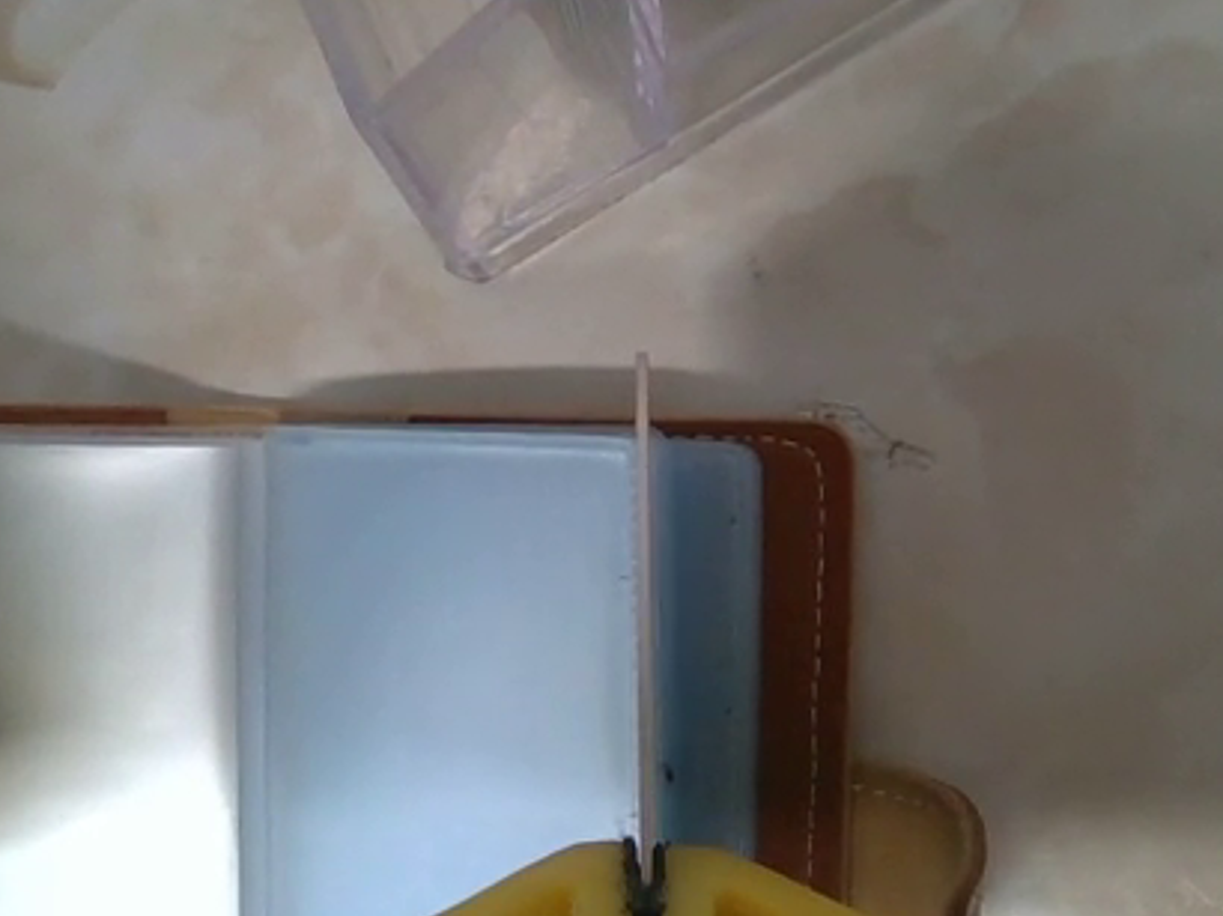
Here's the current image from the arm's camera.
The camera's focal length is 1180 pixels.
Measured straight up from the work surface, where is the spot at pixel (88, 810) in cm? 1.7 centimetres
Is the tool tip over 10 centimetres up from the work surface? no
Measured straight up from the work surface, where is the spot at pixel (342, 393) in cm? 0.0 centimetres
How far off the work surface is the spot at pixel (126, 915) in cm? 1.5 centimetres
